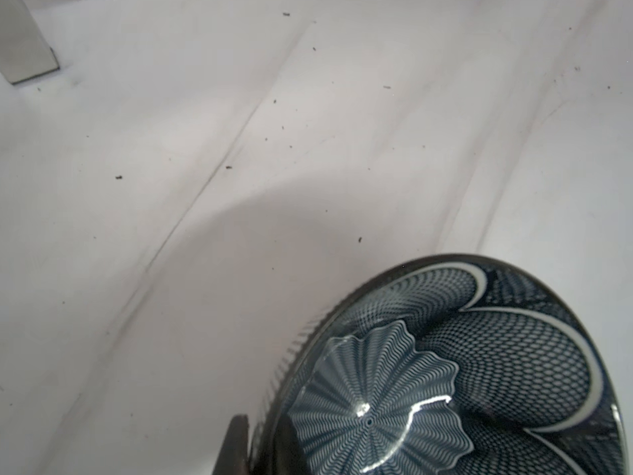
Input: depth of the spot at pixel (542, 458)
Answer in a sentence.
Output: Measured from the camera, the spot at pixel (542, 458) is 0.120m away.
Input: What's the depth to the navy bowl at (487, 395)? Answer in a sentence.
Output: The navy bowl at (487, 395) has a depth from the camera of 0.129m.
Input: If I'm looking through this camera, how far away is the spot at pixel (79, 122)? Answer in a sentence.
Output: The estimated depth of the spot at pixel (79, 122) from the camera is 0.126m.
